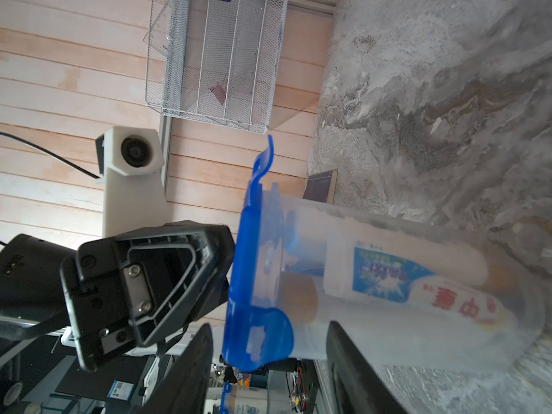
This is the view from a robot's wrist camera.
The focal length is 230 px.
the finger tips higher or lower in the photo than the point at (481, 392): higher
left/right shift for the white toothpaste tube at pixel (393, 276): right by 5.3 centimetres
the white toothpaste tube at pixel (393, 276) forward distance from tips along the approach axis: 1.6 centimetres
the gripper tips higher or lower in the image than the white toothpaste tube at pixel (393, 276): lower
